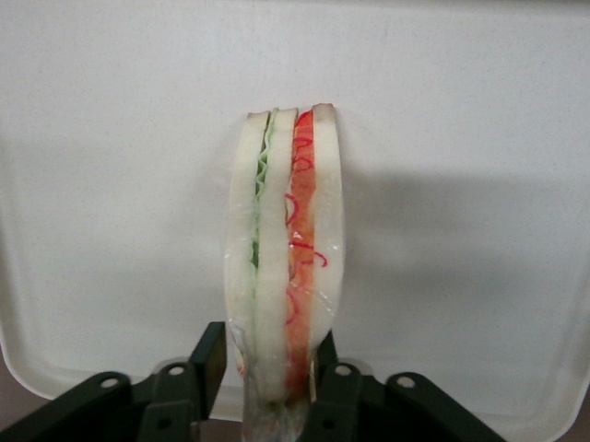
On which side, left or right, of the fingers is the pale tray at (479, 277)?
Right.
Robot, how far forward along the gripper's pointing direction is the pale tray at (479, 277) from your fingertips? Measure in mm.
49 mm.
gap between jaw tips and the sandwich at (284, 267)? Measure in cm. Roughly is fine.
5 cm.
